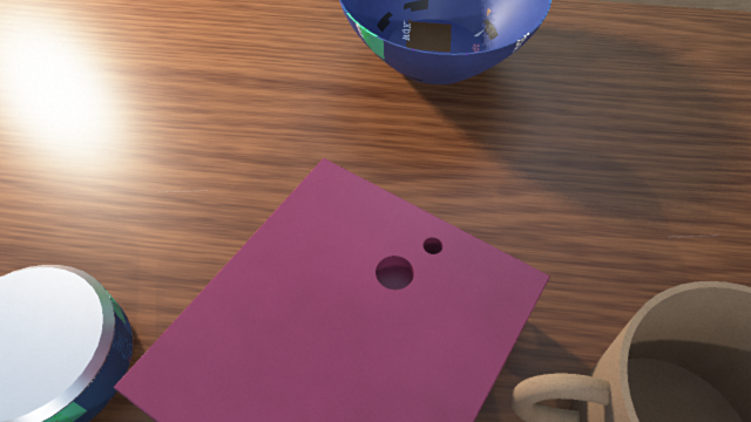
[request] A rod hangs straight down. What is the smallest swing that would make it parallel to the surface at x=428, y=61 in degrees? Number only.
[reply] 21
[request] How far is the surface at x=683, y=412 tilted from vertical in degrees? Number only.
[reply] 90
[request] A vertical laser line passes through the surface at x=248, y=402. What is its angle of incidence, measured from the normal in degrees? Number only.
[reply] 0
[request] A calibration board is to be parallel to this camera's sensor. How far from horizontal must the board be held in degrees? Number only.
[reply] 35
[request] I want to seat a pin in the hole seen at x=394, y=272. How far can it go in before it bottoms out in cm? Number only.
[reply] 1
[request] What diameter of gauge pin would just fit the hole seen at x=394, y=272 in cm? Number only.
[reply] 2
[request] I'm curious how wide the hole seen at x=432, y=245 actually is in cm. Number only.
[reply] 1
